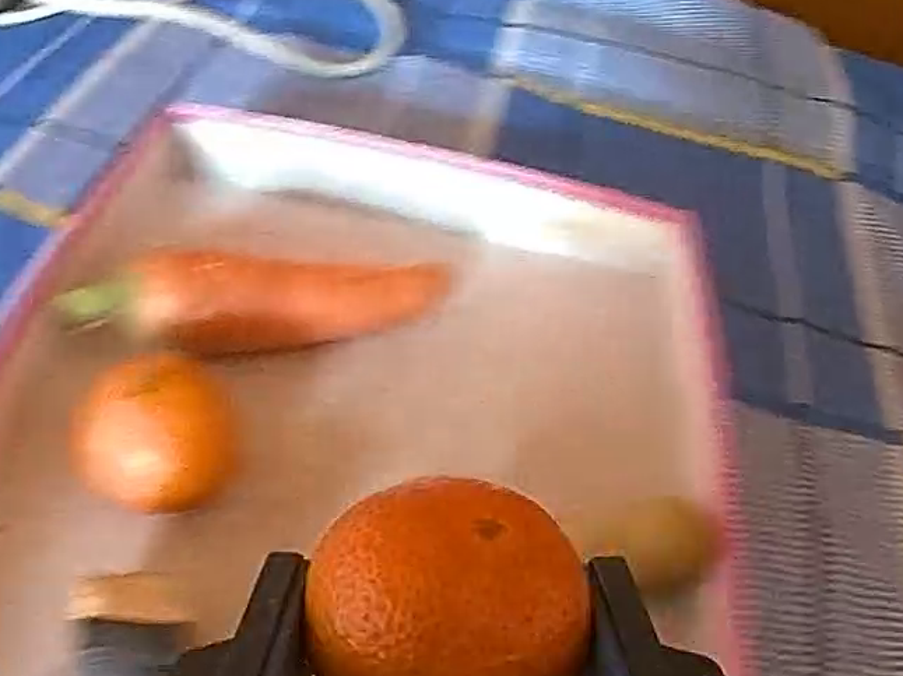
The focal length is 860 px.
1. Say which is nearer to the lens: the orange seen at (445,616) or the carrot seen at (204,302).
The orange
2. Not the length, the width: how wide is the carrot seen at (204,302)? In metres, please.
0.027m
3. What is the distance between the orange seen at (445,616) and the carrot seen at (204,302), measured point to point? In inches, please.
5.8in
